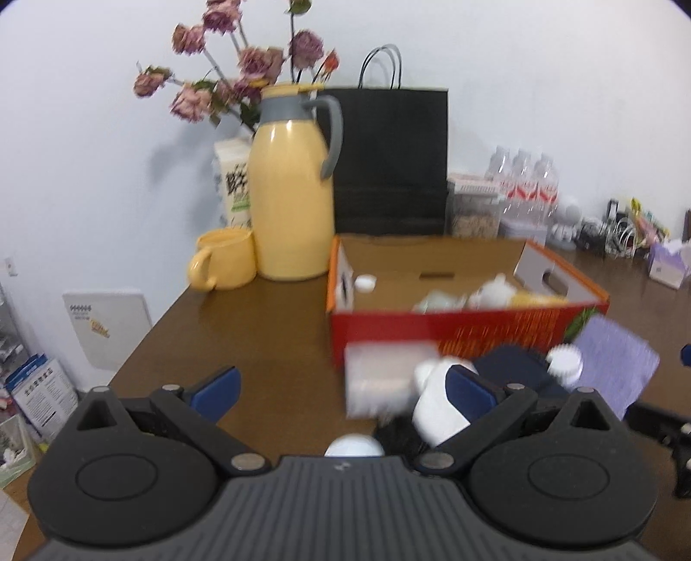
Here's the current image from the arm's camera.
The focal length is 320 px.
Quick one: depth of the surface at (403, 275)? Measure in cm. 50.8 centimeters
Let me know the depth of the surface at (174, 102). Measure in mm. 412 millimeters
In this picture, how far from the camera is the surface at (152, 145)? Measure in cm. 65.4 centimeters
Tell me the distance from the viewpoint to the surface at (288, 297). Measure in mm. 466 millimeters
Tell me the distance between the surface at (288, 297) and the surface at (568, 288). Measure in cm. 40.0 centimeters
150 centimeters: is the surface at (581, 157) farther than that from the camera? no
